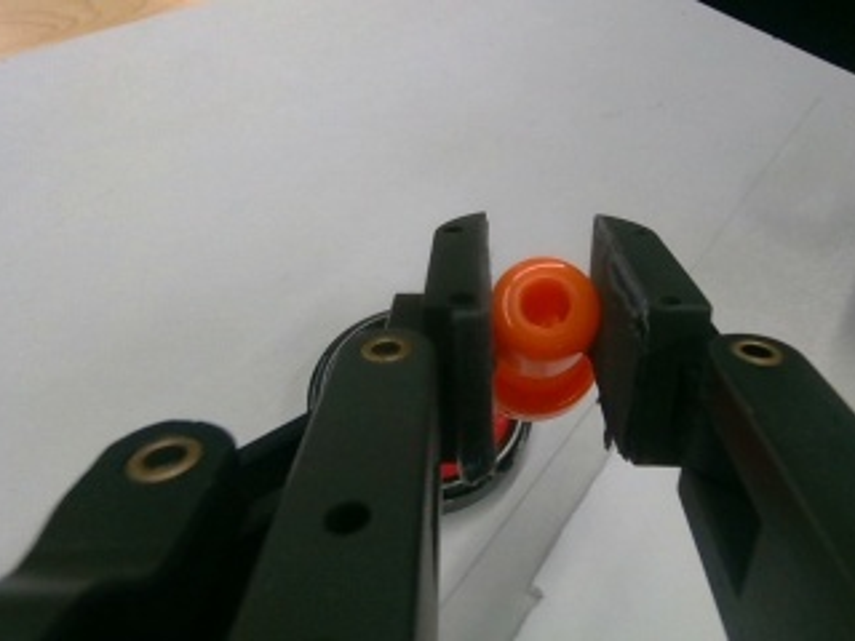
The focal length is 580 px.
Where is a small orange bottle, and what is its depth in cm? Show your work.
Pixel: (543, 297)
Opposite edges: (546, 260), (546, 417)
Span in the image = 417 - 260 = 157 px
Physical span: about 2.9 cm
Depth = focal length * physical span / span in the image = 580 * 2.9 / 157 = 10.7 cm
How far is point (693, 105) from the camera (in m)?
0.34
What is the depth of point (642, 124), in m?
0.32
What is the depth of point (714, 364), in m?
0.07
